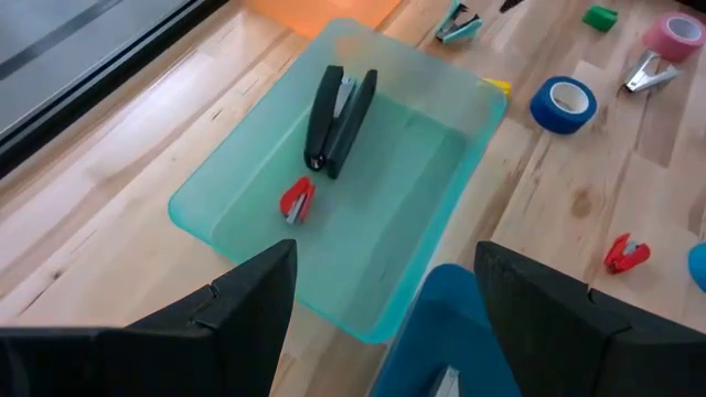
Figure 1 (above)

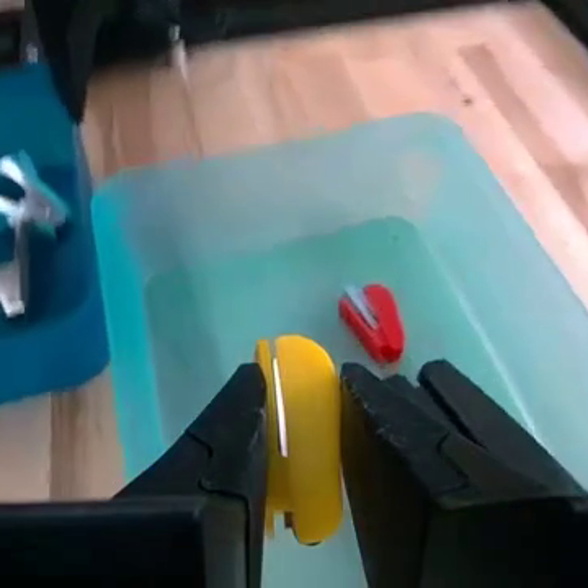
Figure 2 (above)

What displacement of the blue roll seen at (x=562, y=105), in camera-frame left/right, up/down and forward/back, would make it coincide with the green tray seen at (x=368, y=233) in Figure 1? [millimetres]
left 215, down 135 and back 56

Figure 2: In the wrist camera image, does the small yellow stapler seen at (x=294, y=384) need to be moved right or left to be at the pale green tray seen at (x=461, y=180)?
right

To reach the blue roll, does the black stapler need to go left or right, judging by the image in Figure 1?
right

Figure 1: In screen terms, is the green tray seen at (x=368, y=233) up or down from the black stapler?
down

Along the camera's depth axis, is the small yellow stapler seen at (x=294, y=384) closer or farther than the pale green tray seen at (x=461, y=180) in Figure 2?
closer

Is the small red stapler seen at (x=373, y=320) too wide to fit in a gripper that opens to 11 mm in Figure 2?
yes

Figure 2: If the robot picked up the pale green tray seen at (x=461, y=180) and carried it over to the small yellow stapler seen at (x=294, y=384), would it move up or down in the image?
down

